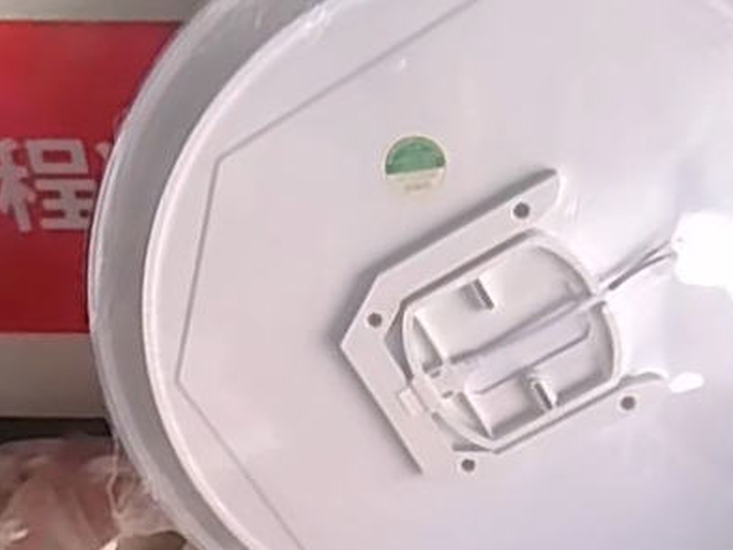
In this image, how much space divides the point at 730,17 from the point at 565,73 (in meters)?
0.082

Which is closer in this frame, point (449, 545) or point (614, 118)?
point (614, 118)

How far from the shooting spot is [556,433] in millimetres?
591

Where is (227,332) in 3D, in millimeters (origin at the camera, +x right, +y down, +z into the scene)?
(-74, 32, 582)

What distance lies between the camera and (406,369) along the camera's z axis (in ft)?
1.896

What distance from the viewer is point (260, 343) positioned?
1.916 feet

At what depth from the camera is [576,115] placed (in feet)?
1.772

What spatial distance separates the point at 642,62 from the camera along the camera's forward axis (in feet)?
1.747

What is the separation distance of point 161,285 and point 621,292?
0.790 feet

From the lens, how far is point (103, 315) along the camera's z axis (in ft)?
1.938

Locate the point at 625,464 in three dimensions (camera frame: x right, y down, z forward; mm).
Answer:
(147, 108, 596)

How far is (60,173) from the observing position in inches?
27.03

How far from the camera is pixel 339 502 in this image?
61.2 cm

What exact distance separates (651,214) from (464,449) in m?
0.162

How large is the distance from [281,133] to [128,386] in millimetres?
168

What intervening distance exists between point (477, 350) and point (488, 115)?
0.408 ft

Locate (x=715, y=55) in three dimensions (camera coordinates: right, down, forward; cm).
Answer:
(17.0, -10.5, 53.2)

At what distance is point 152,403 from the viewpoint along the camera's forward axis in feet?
1.969

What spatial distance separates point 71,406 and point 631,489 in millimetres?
394
